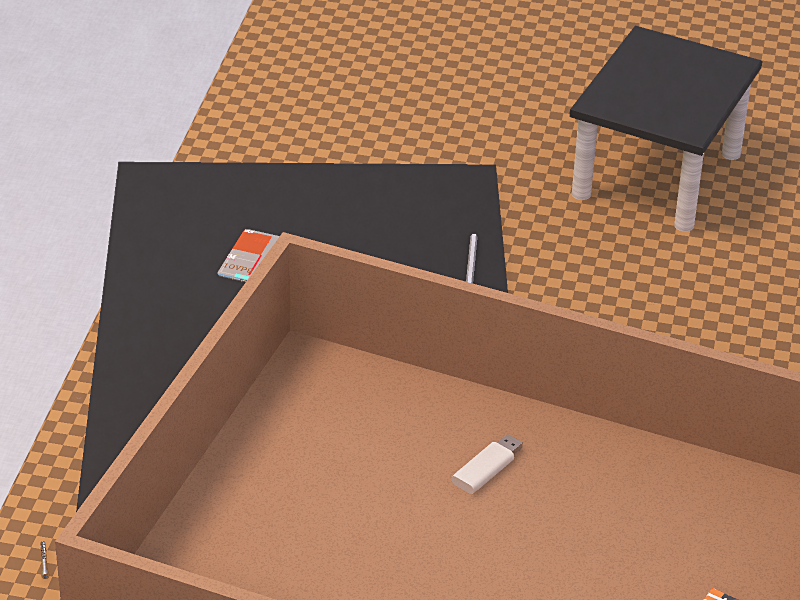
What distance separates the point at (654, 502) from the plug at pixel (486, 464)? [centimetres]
about 10 centimetres
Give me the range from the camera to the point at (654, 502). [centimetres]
about 139 centimetres
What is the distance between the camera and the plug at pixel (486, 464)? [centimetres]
about 140 centimetres
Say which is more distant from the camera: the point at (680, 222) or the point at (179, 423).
the point at (680, 222)
